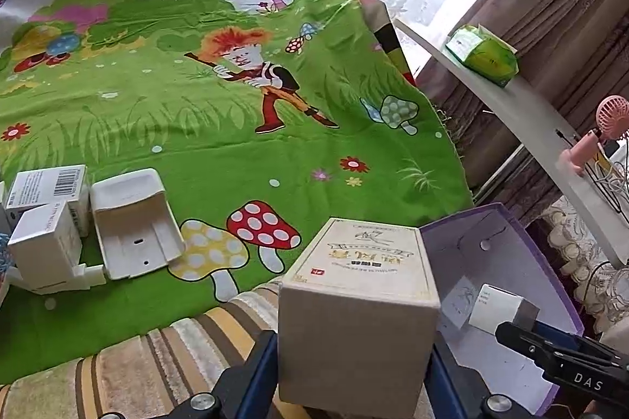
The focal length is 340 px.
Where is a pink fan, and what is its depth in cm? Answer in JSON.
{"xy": [615, 115], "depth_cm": 43.3}
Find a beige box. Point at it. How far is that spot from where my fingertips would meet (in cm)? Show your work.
Where the fingertips would meet: pixel (348, 337), depth ≈ 13.1 cm
Beige box: pixel (359, 299), depth ≈ 9.8 cm
Ahead = object depth - fingertip depth = 9.8 - 13.1 = -3.3 cm
Right of the fingertips ≈ 0.3 cm
Down from the fingertips ≈ -2.0 cm
Total distance = √(ahead² + right² + down²) = √((-3.3)² + 0.3² + (-2.0)²) = 3.9 cm
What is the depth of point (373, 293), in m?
0.100
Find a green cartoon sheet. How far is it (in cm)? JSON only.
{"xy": [239, 78], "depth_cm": 39.6}
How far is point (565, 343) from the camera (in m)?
0.257
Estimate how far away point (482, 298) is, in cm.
27.2
